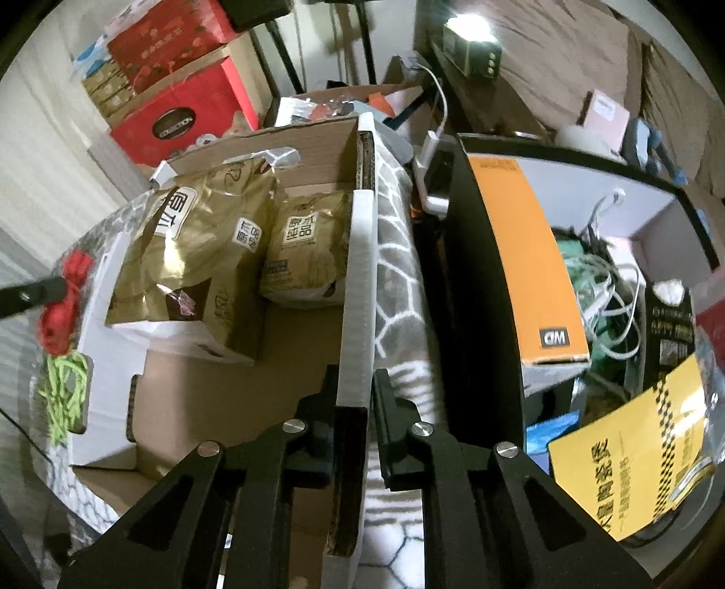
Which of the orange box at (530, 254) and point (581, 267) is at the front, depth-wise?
The orange box at (530, 254) sits closer.
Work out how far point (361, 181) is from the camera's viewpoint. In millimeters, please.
About 119 mm.
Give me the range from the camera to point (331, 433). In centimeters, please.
Roughly 7.4 cm from the viewpoint.
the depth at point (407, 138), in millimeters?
504 mm.
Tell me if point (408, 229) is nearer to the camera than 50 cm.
Yes
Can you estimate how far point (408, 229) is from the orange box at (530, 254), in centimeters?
Roughly 10.7 cm in a straight line.
